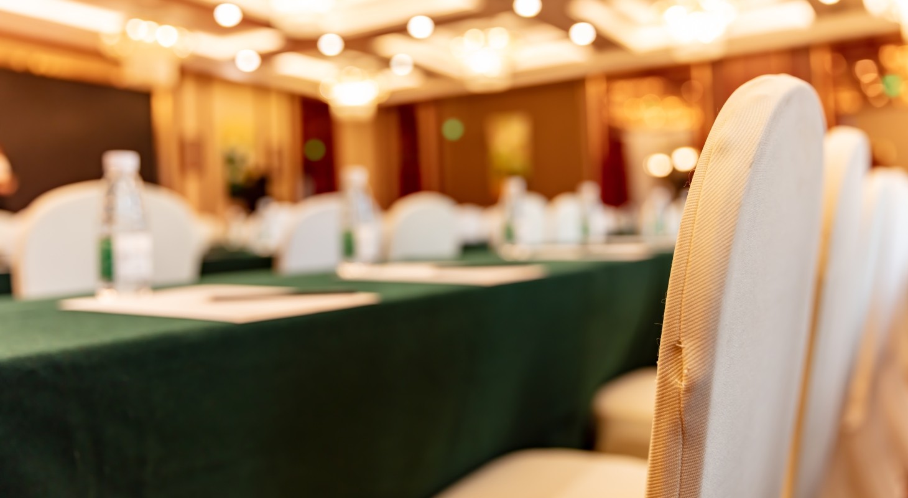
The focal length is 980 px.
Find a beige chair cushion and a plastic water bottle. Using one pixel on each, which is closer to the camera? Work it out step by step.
Beige chair cushion: pixel (625, 413), depth ~ 163.6 cm
Plastic water bottle: pixel (122, 229), depth ~ 141.4 cm
Depths: 141.4 < 163.6
Closer: plastic water bottle
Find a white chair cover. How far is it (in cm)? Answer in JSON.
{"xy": [76, 241], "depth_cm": 185.7}
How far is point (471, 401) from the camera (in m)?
1.334
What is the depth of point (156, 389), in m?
0.987
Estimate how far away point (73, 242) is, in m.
1.850
